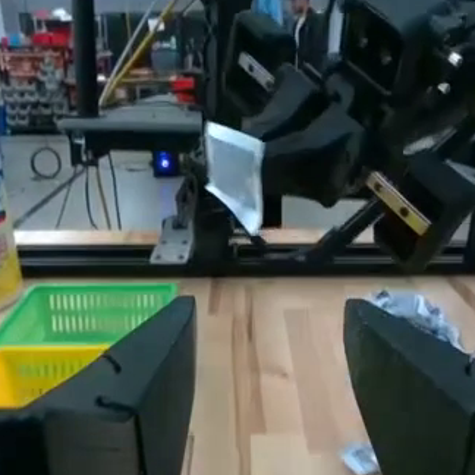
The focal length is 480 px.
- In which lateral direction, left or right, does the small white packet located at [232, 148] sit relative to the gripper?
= left
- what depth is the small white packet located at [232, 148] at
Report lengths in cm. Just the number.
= 22
